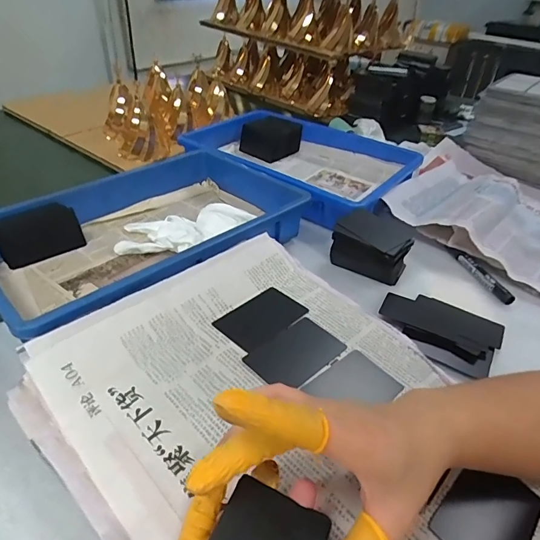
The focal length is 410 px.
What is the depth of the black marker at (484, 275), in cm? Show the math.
Edges: (448, 246), (511, 303)
True span parallel to the image plane ≈ 11.1 cm
Apparent span = sqrt((511 - 448)^2 + (303 - 246)^2) = 85 px
Distance = focal length * true span / apparent span = 410 * 11.1 / 85 = 53.5 cm
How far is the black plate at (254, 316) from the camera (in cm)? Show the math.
Edges: (212, 323), (307, 310)
True span parallel to the image plane ≈ 9.6 cm
Apparent span = sqrt((307 - 212)^2 + (323 - 310)^2) = 96 px
Distance = focal length * true span / apparent span = 410 * 9.6 / 96 = 41.0 cm
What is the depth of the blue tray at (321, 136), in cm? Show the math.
Edges: (181, 135), (385, 194)
True span parallel to the image plane ≈ 37.6 cm
Apparent span = sqrt((385 - 181)^2 + (194 - 135)^2) = 212 px
Distance = focal length * true span / apparent span = 410 * 37.6 / 212 = 72.7 cm
